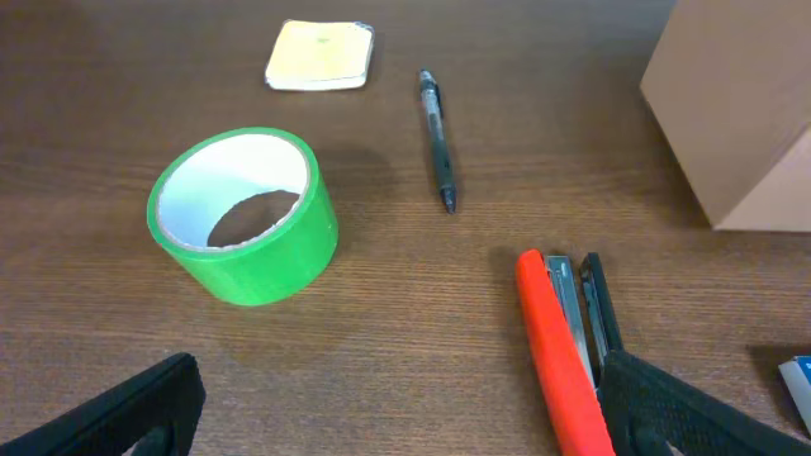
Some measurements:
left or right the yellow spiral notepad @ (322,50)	left
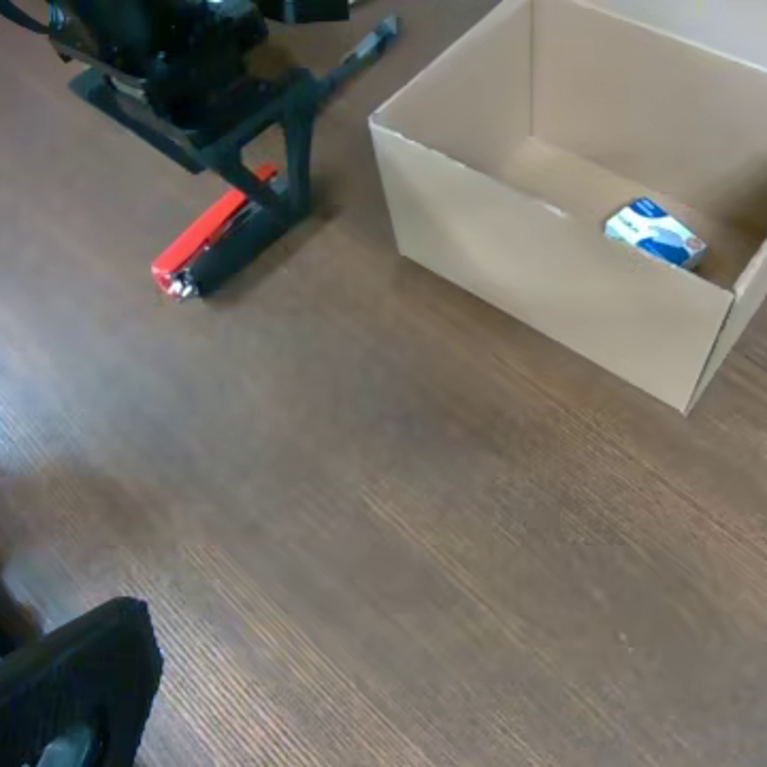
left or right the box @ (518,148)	right
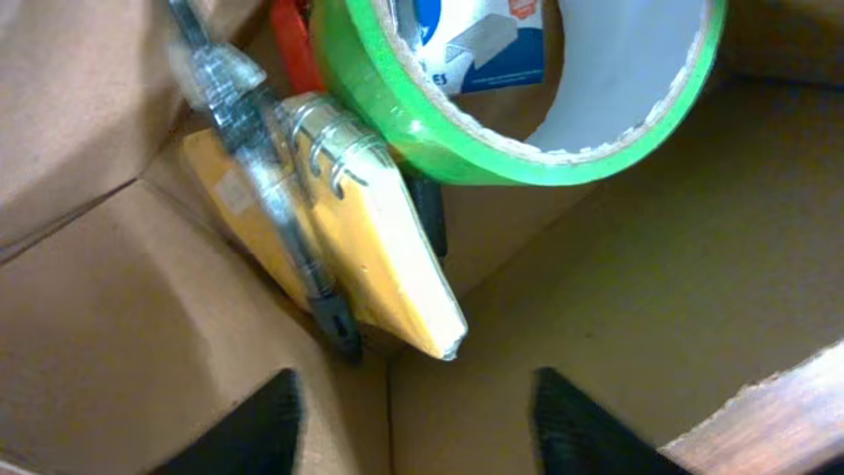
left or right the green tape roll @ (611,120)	right
